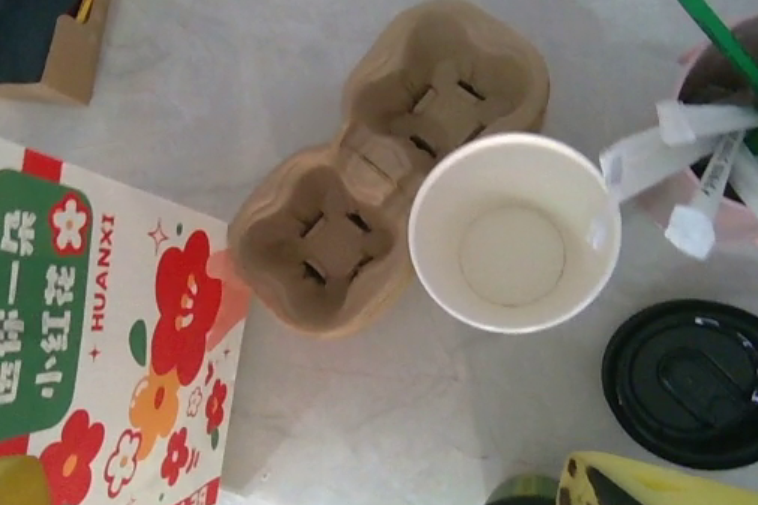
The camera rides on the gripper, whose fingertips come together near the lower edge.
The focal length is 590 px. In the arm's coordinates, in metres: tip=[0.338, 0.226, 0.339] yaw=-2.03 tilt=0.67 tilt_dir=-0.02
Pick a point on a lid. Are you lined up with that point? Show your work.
Lid: at (691, 366)
Where the gripper would land if lowered vertically: (458, 375)
Error right in the picture ≈ 0.130 m
Error up in the picture ≈ 0.006 m
Picture right, in the arm's axes = (cos(yaw), sin(yaw)) = (cos(-2.03), sin(-2.03)) = (-0.443, -0.896)
Picture up, in the arm's axes = (-sin(yaw), cos(yaw)) = (0.896, -0.443)
Move = error right × picture right + error up × picture up = 0.130 × (-0.443, -0.896) + 0.006 × (0.896, -0.443) = (-0.052, -0.119) m
Target = tip + move = (0.338, 0.226) + (-0.052, -0.119) = (0.286, 0.107) m
Length of the move = √((-0.052)² + (-0.119)²) = 0.130 m
Lined up (within 0.02 m)? 0.130 ≥ 0.02, so no
